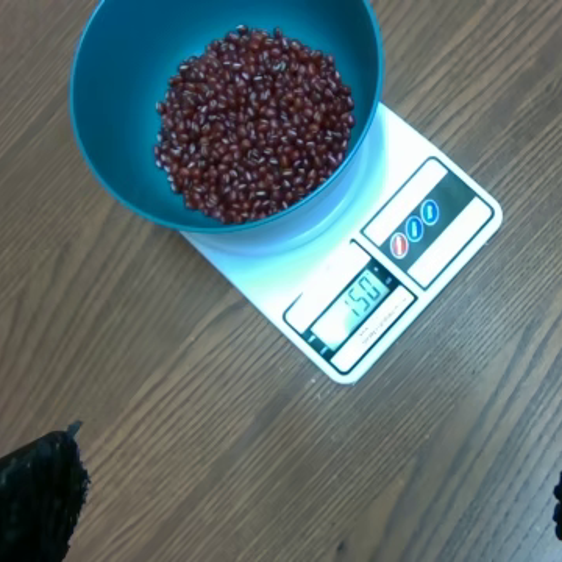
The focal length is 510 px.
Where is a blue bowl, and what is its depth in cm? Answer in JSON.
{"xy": [144, 33], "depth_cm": 30.1}
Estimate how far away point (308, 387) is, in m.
0.333
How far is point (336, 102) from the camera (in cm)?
30.7
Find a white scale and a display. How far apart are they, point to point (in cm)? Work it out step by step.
White scale: at (341, 270), depth ≈ 32.1 cm
Display: at (366, 294), depth ≈ 32.0 cm
Difference across the image ≈ 2.2 cm
Depth difference = 32.1 - 32.0 = 0.1 cm
Straight-line distance = √(difference across the image² + depth difference²) = √(2.2² + 0.1²) = 2.2 cm
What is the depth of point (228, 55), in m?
0.316
